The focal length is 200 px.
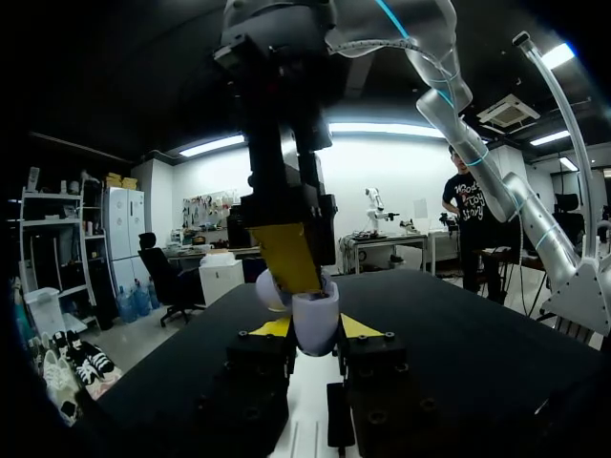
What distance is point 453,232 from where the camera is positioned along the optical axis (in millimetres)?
2576

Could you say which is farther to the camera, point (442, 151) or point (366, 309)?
point (442, 151)

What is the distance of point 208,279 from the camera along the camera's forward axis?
2.01m

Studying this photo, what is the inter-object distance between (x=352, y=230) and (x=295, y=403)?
3041mm

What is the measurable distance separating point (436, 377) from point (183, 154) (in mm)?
3895

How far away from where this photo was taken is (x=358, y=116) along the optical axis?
2.79 meters

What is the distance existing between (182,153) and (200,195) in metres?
0.87

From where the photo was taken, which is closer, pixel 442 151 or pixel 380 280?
pixel 380 280

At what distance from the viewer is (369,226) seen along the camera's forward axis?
3050 millimetres

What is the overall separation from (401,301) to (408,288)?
9.4cm

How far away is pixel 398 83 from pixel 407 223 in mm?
2426

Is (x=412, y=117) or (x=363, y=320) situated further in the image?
(x=412, y=117)

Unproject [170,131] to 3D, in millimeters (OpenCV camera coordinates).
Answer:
(-2726, -1998, 2517)

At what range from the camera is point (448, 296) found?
41.1 cm

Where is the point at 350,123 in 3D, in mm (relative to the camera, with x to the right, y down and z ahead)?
(458, -1709, 2571)

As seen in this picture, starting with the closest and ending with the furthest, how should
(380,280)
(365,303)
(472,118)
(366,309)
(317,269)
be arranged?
(317,269) < (366,309) < (365,303) < (380,280) < (472,118)

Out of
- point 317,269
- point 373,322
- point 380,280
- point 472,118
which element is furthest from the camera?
point 472,118

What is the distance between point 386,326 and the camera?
1.101 ft

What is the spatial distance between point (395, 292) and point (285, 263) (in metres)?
0.49

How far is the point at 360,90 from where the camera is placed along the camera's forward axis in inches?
92.20

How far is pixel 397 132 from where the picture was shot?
2852 millimetres

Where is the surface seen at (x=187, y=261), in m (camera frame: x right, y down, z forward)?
(-2.426, 0.398, 3.125)

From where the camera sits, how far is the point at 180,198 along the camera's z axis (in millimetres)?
3172
